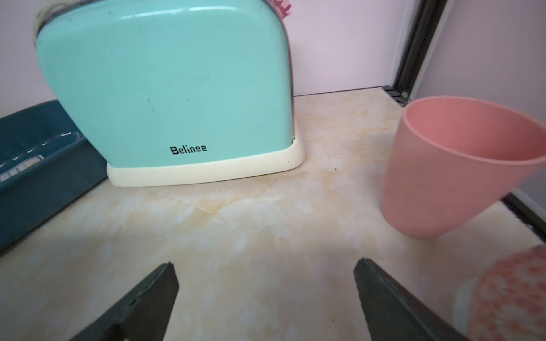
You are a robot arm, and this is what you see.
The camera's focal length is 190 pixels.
distance from camera to the mint toaster at (165,88)?

about 0.197 meters

distance from camera to the pink cup at (455,165)?

about 0.126 meters

distance from camera to pixel (491,43)?

about 0.266 meters

